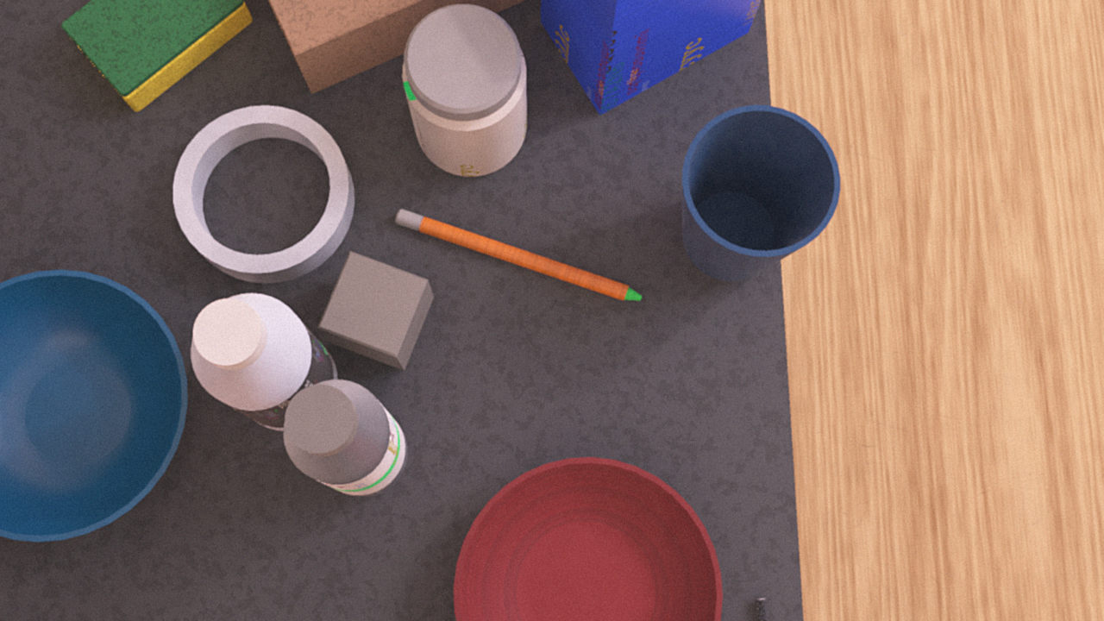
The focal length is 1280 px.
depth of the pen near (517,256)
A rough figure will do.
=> 711 millimetres.
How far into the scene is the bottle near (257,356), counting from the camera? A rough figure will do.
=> 570 millimetres.
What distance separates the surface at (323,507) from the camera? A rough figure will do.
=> 689 millimetres.
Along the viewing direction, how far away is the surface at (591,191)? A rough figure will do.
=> 729 millimetres.
